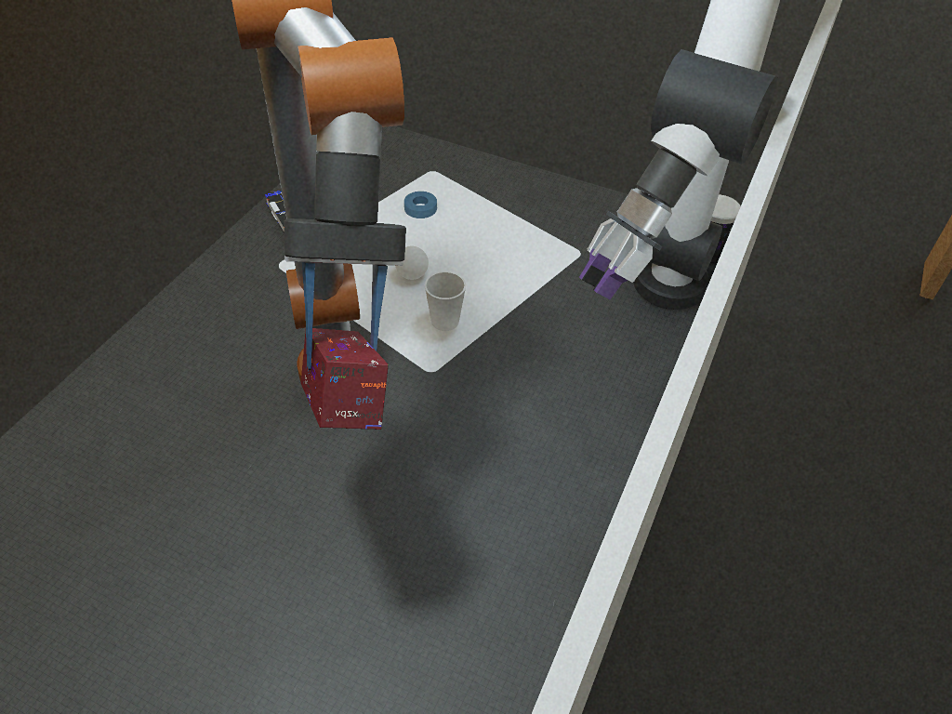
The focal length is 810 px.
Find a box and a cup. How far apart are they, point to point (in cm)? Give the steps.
Box: at (344, 380), depth: about 83.8 cm
Cup: at (444, 308), depth: about 140.5 cm
Offset across the image: about 13.6 cm
Depth offset = 140.5 - 83.8 = 56.7 cm
Total distance = sqrt(offset across the image^2 + depth offset^2) = sqrt(13.6^2 + 56.7^2) = 58.3 cm
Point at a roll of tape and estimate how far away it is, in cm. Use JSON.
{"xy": [420, 209], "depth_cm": 166.4}
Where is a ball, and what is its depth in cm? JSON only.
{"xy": [414, 263], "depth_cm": 150.3}
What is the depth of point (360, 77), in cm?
82.5
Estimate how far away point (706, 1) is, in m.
4.10
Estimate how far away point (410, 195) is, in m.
1.70
